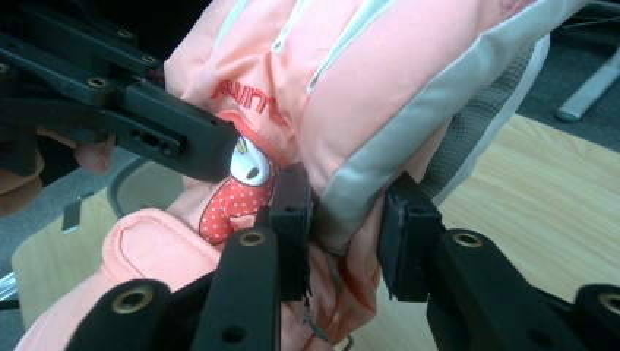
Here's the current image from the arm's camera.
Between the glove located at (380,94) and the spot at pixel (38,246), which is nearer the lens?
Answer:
glove located at (380,94)
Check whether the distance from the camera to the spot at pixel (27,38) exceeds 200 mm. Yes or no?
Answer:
no
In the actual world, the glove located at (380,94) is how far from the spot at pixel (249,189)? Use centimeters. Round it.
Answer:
4
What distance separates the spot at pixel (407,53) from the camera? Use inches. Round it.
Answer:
3
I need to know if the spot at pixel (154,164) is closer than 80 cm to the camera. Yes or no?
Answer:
yes
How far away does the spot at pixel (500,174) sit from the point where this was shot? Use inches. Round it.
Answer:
14
